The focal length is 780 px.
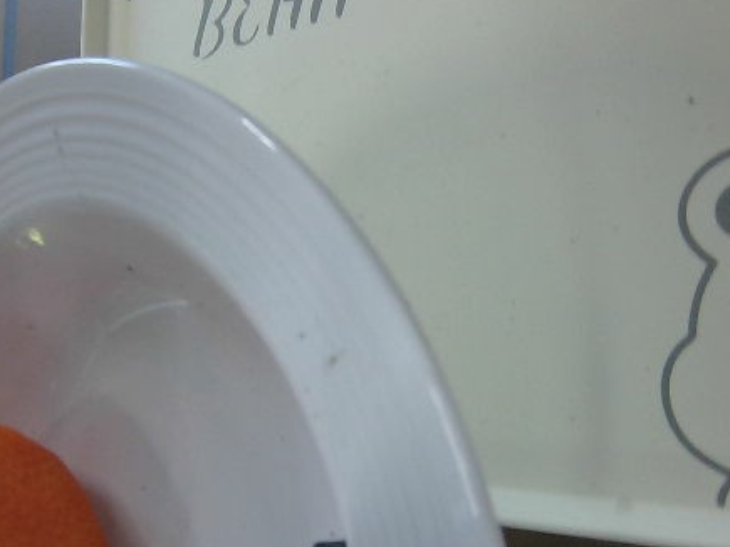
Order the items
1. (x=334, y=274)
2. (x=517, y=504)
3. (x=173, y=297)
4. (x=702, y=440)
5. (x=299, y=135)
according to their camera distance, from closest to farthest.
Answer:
1. (x=334, y=274)
2. (x=173, y=297)
3. (x=702, y=440)
4. (x=517, y=504)
5. (x=299, y=135)

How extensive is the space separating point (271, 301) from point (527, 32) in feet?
0.55

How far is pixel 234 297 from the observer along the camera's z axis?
0.14m

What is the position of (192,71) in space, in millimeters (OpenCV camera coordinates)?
(-75, -88, 340)

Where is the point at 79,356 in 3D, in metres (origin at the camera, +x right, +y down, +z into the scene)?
(-0.083, 0.024, 0.220)

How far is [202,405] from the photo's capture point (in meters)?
0.20

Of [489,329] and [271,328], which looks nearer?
[271,328]

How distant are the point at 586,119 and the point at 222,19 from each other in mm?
164

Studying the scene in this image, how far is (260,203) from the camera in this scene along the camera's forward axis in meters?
0.14

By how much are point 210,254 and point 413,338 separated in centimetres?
4.7

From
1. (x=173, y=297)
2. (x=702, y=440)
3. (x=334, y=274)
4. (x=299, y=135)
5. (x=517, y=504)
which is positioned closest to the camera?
(x=334, y=274)

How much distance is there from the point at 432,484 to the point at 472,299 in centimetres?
15.4

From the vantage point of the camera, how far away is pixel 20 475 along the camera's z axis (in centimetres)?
19.4

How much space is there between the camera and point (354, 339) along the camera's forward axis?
124 mm

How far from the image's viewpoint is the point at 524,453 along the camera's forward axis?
0.826 ft

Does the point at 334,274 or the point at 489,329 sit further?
the point at 489,329

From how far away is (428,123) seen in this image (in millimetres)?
279

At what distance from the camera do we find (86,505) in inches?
8.12

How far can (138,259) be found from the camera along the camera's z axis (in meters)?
0.18

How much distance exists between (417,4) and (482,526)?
0.22 metres

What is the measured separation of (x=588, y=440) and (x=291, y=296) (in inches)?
5.68

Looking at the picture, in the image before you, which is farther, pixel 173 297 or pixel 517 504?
pixel 517 504

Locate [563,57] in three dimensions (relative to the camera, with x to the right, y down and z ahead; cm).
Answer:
(6.3, -6.8, 25.8)
